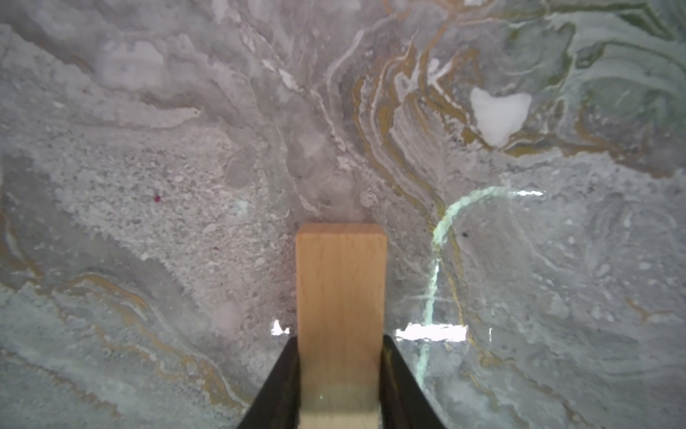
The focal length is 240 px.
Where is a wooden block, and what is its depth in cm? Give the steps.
Pixel: (339, 251)
Edge pixels: (297, 326), (383, 326)
Apparent size = 383 - 297 = 86 px
Actual size ~ 2.8 cm
Depth = focal length * actual size / apparent size = 240 * 2.8 / 86 = 7.8 cm
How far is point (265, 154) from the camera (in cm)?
8.8
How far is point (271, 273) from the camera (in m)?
0.095
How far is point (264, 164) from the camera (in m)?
0.088
